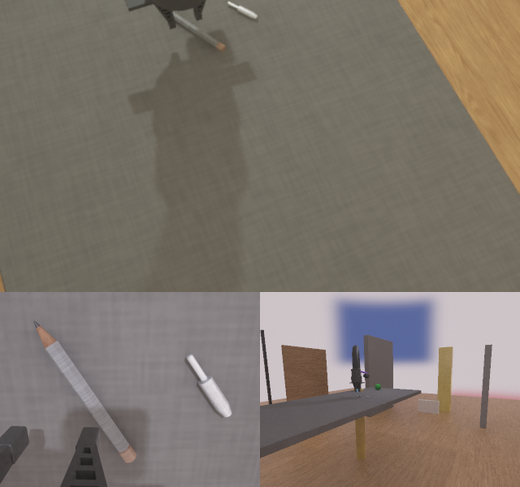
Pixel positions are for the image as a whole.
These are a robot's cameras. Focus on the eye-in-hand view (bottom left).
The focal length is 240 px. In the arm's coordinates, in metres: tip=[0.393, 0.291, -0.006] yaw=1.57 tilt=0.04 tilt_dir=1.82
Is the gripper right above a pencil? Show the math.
Pencil: at (85, 393)
Where the gripper would land: (70, 406)
Error right in the image: about 0.012 m
Error up in the image: about 0.012 m
Image right, in the arm's axes = (cos(yaw), sin(yaw)) = (cos(1.57), sin(1.57)) = (0.001, 1.000)
Image up, in the arm's axes = (-sin(yaw), cos(yaw)) = (-1.000, 0.001)
Move = error right * image right + error up * image up = 0.012 * (0.001, 1.000) + 0.012 * (-1.000, 0.001) = (-0.012, 0.012) m
Goal = tip + move = (0.393, 0.291) + (-0.012, 0.012) = (0.381, 0.303) m
Length of the move = sqrt((-0.012)^2 + 0.012^2) = 0.017 m
Lined up (within 0.02 m)? 0.017 < 0.02, so yes
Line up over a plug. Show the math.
Plug: at (210, 388)
Where the gripper would land: (70, 406)
Error right in the image: about 0.085 m
Error up in the image: about 0.014 m
Image right, in the arm's axes = (cos(yaw), sin(yaw)) = (cos(1.57), sin(1.57)) = (0.001, 1.000)
Image up, in the arm's axes = (-sin(yaw), cos(yaw)) = (-1.000, 0.001)
Move = error right * image right + error up * image up = 0.085 * (0.001, 1.000) + 0.014 * (-1.000, 0.001) = (-0.014, 0.085) m
Goal = tip + move = (0.393, 0.291) + (-0.014, 0.085) = (0.379, 0.376) m
Length of the move = sqrt((-0.014)^2 + 0.085^2) = 0.086 m
Already lined up (within 0.02 m)? 0.086 >= 0.02, so no
